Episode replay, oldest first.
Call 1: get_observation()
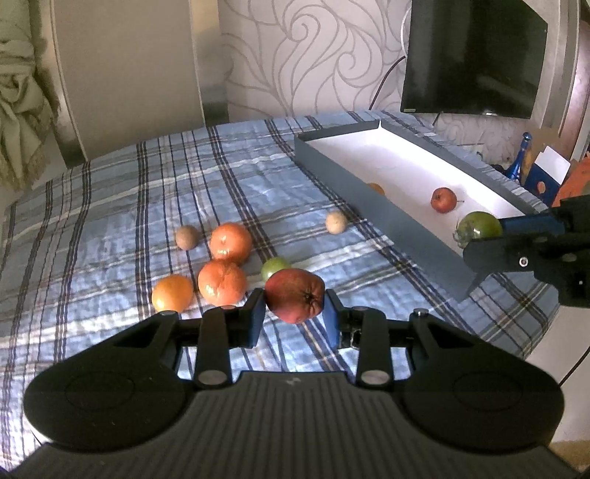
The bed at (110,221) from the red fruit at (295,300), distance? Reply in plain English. It's about 30 centimetres.
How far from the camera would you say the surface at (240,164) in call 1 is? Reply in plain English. The camera is 40 centimetres from the surface at (240,164) in call 1.
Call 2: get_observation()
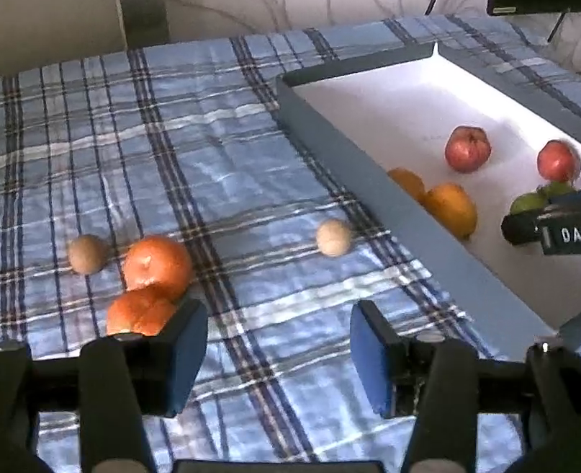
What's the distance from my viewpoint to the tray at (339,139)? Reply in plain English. Approximately 36 centimetres.
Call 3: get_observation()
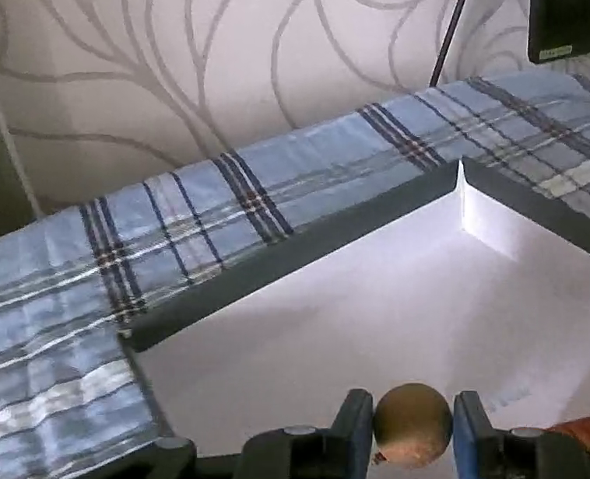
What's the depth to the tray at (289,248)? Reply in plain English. About 24 centimetres.
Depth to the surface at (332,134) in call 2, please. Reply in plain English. It's about 37 centimetres away.
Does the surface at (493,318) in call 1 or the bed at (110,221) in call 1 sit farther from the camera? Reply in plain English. The bed at (110,221) in call 1 is the more distant one.
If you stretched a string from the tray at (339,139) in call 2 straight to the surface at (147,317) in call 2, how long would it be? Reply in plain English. Approximately 18 centimetres.
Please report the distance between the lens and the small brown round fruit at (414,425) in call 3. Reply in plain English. It's about 13 centimetres away.
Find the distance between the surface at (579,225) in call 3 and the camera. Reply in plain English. Depth: 22 centimetres.
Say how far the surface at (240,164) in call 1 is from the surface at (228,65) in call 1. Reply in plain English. Close to 30 centimetres.
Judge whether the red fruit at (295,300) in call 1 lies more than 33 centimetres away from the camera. Nope.
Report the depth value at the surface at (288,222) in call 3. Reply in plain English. Roughly 31 centimetres from the viewpoint.
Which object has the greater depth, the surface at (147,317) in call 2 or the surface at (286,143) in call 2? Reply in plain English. the surface at (286,143) in call 2
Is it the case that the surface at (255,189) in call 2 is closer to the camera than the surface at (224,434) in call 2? Nope.
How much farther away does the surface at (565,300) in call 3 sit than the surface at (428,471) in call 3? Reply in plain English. My estimate is 5 centimetres.
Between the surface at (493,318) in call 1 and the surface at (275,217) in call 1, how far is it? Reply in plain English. I'd say 25 centimetres.
